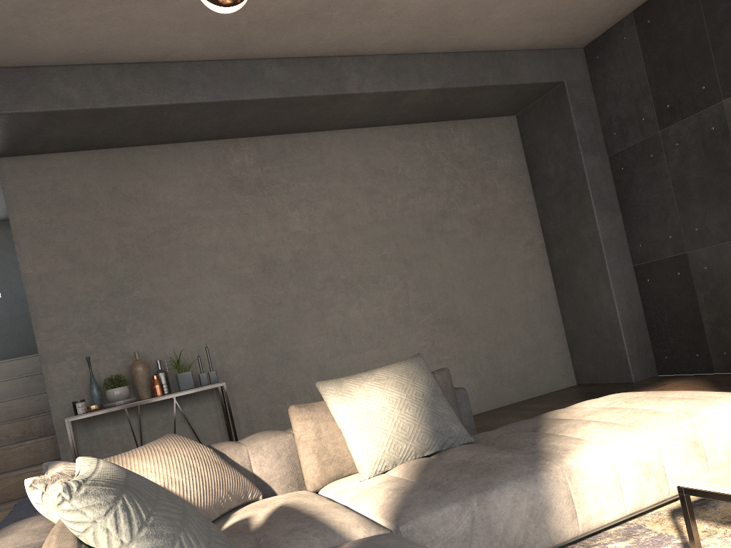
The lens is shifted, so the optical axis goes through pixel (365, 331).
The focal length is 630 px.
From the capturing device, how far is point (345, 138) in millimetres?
5581

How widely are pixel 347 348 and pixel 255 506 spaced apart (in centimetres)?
311

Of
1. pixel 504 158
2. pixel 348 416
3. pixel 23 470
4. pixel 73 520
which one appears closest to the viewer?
pixel 73 520

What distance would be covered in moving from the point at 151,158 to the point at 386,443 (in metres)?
3.51

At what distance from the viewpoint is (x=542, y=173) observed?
6117 mm

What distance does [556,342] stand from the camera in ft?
20.4

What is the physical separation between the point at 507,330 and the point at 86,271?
3.71m

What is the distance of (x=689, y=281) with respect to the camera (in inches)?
205

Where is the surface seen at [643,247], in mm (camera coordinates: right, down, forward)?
(2450, -739, 5556)

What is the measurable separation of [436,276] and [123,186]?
2.76 m

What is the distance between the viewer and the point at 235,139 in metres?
5.21

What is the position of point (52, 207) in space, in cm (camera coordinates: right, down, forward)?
(-231, -92, 465)

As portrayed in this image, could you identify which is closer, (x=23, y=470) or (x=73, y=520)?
(x=73, y=520)

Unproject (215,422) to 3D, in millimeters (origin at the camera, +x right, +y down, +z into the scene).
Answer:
(-1177, 713, 4937)

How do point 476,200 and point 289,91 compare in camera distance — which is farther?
point 476,200

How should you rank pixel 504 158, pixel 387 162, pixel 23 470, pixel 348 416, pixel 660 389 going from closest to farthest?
pixel 348 416 < pixel 23 470 < pixel 660 389 < pixel 387 162 < pixel 504 158

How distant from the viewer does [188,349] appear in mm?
4912

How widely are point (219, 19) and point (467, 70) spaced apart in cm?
219

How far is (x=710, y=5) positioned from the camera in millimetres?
4579

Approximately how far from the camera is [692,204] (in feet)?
16.5

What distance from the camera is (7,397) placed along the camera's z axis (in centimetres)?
538

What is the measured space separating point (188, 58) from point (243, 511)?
3349 mm

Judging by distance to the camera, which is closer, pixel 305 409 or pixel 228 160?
pixel 305 409
